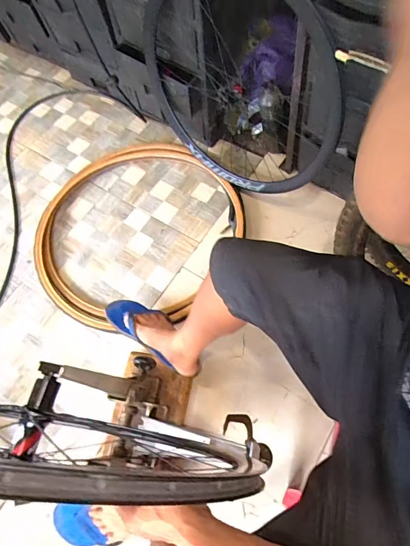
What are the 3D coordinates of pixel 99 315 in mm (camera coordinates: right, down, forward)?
(-302, 120, 1149)

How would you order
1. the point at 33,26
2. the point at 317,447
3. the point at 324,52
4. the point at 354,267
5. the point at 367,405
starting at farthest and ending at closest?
the point at 33,26 → the point at 317,447 → the point at 324,52 → the point at 354,267 → the point at 367,405

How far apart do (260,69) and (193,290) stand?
69.2 cm

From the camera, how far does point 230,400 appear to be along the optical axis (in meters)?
1.013

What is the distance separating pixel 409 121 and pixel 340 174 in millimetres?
940

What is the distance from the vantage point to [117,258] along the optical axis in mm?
1237

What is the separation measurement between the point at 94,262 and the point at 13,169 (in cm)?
52.1

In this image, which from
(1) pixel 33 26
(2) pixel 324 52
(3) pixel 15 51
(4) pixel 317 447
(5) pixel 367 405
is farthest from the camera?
(3) pixel 15 51

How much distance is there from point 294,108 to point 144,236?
2.003 feet

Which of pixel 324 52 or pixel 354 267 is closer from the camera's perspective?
pixel 354 267

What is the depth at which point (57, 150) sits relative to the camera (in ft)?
4.768

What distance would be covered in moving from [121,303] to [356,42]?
85.4cm

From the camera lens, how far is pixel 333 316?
0.529m

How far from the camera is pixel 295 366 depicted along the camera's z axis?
56.3 centimetres

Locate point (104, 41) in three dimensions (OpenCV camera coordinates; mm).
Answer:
(-313, -733, 1188)

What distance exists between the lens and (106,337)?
110.4cm

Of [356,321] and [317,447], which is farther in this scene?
[317,447]

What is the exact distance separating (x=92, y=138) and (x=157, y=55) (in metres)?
0.467

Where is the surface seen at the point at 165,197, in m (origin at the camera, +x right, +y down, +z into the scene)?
(-0.130, -0.263, 1.301)

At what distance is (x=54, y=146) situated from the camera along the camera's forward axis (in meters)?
1.464

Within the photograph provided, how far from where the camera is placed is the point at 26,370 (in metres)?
1.125

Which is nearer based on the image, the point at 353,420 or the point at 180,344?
the point at 353,420

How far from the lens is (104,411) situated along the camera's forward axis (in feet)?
3.411
